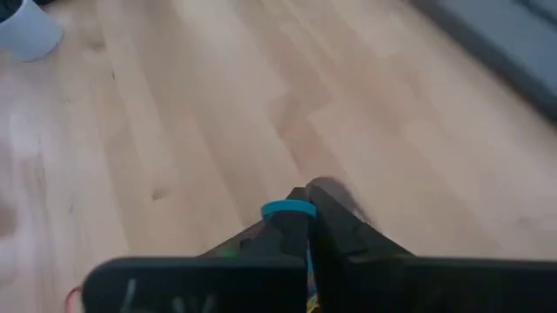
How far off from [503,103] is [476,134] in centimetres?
6.0

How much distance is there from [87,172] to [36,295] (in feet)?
0.520

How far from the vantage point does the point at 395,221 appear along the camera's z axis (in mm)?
317

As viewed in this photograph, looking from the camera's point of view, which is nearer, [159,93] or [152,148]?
[152,148]

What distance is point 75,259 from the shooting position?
1.151ft

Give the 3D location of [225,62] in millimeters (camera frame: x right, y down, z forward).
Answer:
(-83, -148, 452)

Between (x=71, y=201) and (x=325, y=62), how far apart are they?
411mm

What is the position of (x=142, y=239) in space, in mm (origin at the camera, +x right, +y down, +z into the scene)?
(-168, 106, 350)

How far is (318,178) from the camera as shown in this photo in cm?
34.9

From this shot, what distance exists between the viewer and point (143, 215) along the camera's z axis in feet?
1.190

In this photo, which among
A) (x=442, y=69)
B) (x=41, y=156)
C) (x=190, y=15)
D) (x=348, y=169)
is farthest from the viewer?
(x=190, y=15)

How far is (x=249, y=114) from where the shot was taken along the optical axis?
0.405m

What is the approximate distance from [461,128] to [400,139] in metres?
0.076

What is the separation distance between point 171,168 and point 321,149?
205 mm

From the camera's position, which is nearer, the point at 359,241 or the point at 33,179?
the point at 359,241

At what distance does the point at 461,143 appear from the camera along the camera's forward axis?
1.128 feet

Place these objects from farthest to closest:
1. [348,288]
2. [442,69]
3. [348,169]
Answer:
[442,69]
[348,169]
[348,288]

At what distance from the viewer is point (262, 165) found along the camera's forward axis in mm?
369

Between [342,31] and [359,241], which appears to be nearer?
[359,241]

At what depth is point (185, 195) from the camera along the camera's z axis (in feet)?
1.201

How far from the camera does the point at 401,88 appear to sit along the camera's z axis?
38.8cm

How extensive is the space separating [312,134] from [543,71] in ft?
1.004

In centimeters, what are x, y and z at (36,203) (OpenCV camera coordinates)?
(-33.7, 6.9, 39.2)
